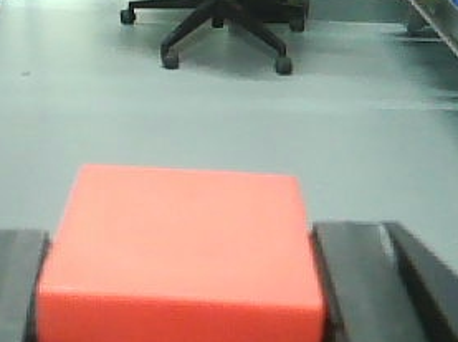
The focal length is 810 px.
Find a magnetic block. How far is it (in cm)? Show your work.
Location: (182, 306)
Endpoints: (38, 323), (321, 323)
Apparent size = 321 - 38 = 283 px
Physical size: about 3.0 cm
Depth = focal length * physical size / apparent size = 810 * 3.0 / 283 = 8.6 cm
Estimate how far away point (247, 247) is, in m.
0.096
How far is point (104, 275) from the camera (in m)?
0.089
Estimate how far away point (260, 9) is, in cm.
286.8
